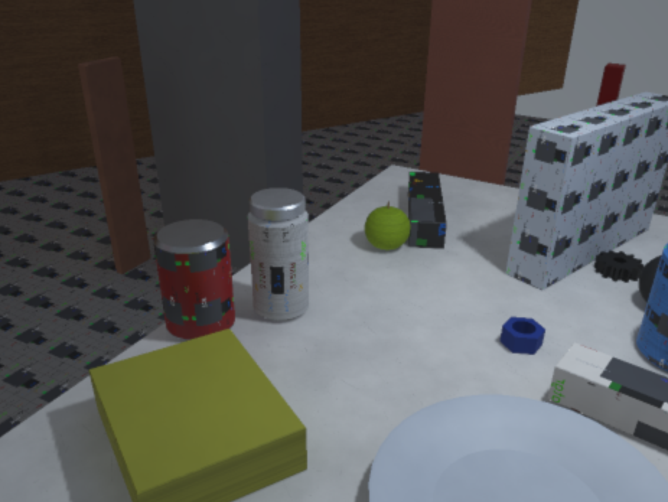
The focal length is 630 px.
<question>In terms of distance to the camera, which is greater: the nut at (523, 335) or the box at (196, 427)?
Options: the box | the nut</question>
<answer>the nut</answer>
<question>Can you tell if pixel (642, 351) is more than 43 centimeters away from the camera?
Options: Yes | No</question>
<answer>Yes</answer>
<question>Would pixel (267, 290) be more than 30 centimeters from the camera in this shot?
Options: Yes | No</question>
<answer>Yes</answer>
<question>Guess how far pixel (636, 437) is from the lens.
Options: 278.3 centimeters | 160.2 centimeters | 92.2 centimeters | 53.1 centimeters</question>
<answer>53.1 centimeters</answer>
